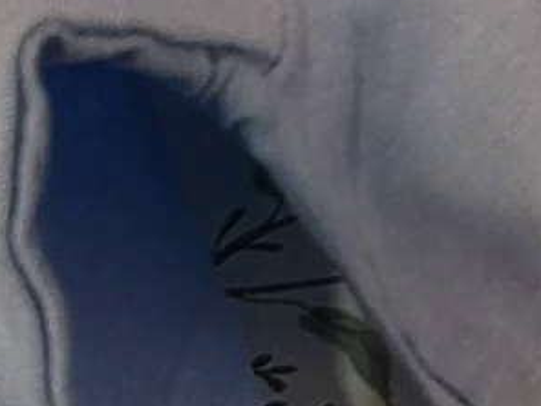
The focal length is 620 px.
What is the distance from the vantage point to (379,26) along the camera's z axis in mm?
133

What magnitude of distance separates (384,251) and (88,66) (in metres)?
0.08

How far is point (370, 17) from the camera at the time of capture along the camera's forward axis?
0.439 feet

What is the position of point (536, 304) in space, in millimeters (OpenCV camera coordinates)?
(56, 21, 123)

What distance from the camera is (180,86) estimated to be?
13.8cm

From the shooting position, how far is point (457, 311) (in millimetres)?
125

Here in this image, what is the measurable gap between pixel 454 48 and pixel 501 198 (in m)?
0.04

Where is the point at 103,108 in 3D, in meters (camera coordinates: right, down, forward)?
(-0.036, -0.021, 0.132)

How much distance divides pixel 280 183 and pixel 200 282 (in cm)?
2.7

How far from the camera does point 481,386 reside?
12.2 centimetres

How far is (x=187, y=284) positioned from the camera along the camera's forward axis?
12.8 cm

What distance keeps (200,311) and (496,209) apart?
0.07 m

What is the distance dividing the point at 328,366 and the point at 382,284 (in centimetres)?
2.1

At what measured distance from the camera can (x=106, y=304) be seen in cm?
11.6

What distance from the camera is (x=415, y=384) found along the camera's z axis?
0.410 feet

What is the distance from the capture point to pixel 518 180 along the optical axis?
0.13 m

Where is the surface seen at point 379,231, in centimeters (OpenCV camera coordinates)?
(2.3, 0.6, 12.9)

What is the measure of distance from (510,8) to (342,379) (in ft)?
0.30
